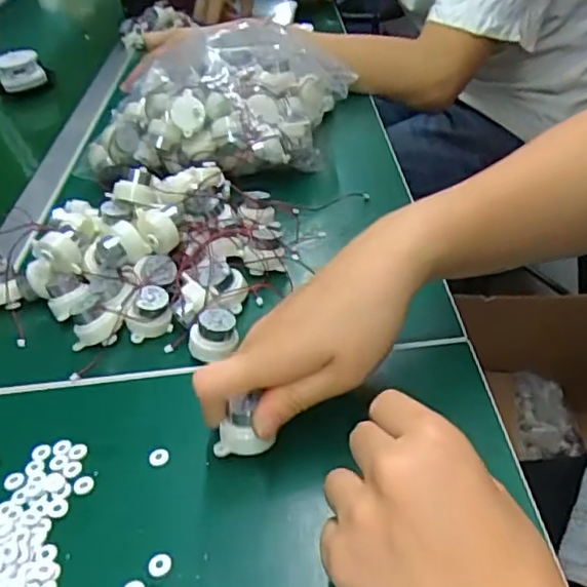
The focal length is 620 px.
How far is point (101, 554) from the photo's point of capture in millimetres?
311

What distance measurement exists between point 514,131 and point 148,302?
2.375 ft

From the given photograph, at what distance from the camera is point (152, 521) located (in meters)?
0.323

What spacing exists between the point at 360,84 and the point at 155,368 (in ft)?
1.552

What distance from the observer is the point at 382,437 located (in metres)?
0.271

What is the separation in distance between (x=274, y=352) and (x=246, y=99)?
1.058ft

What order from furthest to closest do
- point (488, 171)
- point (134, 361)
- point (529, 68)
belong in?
point (529, 68) > point (134, 361) > point (488, 171)

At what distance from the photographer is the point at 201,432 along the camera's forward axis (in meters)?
0.364

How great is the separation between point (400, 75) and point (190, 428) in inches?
21.22

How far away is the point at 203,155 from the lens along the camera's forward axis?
0.579 m

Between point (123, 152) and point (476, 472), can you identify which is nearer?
point (476, 472)

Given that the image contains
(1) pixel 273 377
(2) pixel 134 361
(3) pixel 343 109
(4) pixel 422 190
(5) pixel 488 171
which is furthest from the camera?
(4) pixel 422 190

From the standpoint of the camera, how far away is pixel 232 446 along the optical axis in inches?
13.30

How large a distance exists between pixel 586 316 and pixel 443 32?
51.6cm

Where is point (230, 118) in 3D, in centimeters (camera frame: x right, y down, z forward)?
(-5.8, -16.1, 56.9)

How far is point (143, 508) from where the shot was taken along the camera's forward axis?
1.085ft

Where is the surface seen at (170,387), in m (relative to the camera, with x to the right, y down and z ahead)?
(-0.080, 0.061, 0.404)

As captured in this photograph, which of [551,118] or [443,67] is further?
[551,118]

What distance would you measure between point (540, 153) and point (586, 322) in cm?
70.1

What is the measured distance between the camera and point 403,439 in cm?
25.7

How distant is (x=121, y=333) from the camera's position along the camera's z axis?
44.0cm

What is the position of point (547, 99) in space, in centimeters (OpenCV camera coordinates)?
(37.6, -28.8, 91.6)
